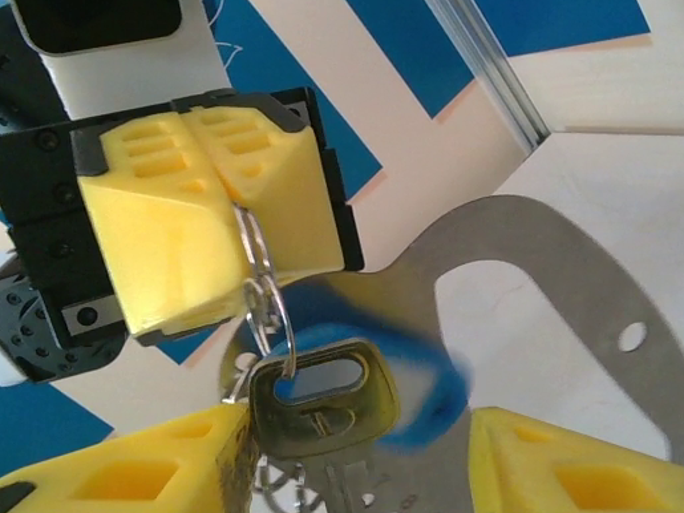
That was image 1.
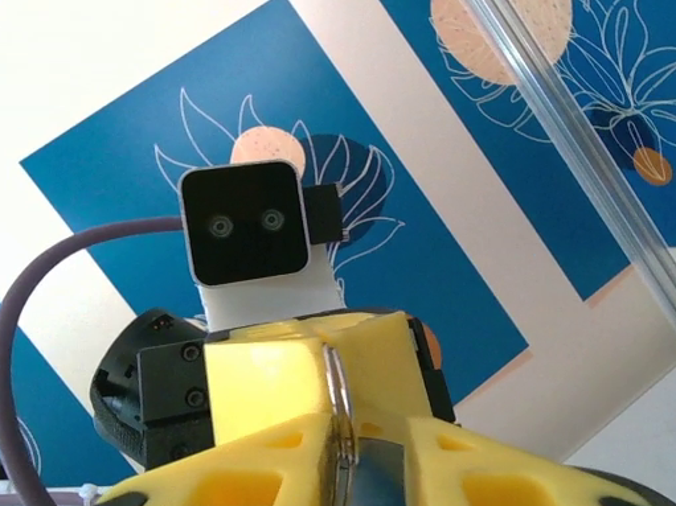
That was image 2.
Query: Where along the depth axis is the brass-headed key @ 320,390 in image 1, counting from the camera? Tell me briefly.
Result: Roughly 9.3 centimeters.
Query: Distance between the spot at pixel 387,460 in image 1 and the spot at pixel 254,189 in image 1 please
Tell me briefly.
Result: Close to 6.0 centimeters.
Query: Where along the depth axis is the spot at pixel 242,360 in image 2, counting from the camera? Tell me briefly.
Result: The depth is 11.1 centimeters.
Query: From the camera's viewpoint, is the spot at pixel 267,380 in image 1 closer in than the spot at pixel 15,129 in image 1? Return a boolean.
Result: True
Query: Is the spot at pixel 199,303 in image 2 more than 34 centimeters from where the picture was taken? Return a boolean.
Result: True
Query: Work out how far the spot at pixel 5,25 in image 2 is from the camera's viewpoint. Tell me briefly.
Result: I'd say 67.7 centimeters.
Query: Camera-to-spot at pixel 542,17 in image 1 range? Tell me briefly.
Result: Estimated at 65.6 centimeters.
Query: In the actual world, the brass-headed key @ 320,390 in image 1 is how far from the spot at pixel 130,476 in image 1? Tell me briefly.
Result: 3.3 centimeters
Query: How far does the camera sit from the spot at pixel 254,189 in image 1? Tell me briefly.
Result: Looks like 9.5 centimeters.
